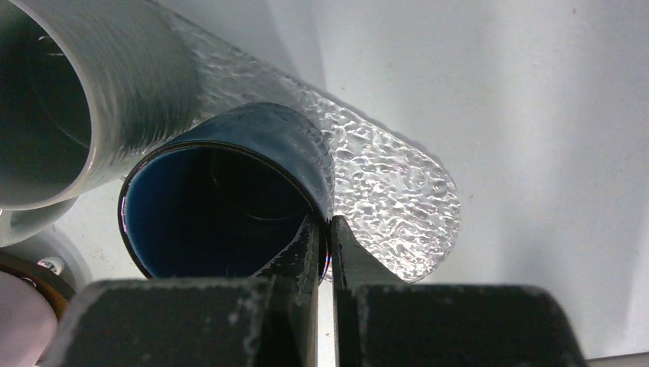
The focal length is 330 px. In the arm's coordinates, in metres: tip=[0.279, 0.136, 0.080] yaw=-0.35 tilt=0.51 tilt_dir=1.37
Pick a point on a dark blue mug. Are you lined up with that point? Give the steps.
Dark blue mug: pixel (223, 190)
Spot straight below the gripper: (335, 170)
Error right in the picture ≈ -0.069 m
Error up in the picture ≈ -0.008 m
Picture right, in the arm's axes = (cos(yaw), sin(yaw)) = (cos(-0.35), sin(-0.35)) = (0.939, -0.343)
Picture up, in the arm's axes = (-sin(yaw), cos(yaw)) = (0.343, 0.939)
Move = error right × picture right + error up × picture up = -0.069 × (0.939, -0.343) + (-0.008) × (0.343, 0.939) = (-0.068, 0.016) m
Goal = tip + move = (0.279, 0.136) + (-0.068, 0.016) = (0.211, 0.152) m
Distance to move = √((-0.068)² + 0.016²) = 0.070 m
Lined up (within 0.02 m)? 0.070 ≥ 0.02, so no
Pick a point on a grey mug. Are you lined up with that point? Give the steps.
Grey mug: pixel (100, 82)
Spot straight below the gripper: (335, 170)
Error right in the picture ≈ -0.084 m
Error up in the picture ≈ 0.062 m
Picture right, in the arm's axes = (cos(yaw), sin(yaw)) = (cos(-0.35), sin(-0.35)) = (0.939, -0.343)
Picture up, in the arm's axes = (-sin(yaw), cos(yaw)) = (0.343, 0.939)
Move = error right × picture right + error up × picture up = -0.084 × (0.939, -0.343) + 0.062 × (0.343, 0.939) = (-0.058, 0.087) m
Goal = tip + move = (0.279, 0.136) + (-0.058, 0.087) = (0.221, 0.223) m
Distance to move = √((-0.058)² + 0.087²) = 0.105 m
Lined up (within 0.02 m)? 0.105 ≥ 0.02, so no
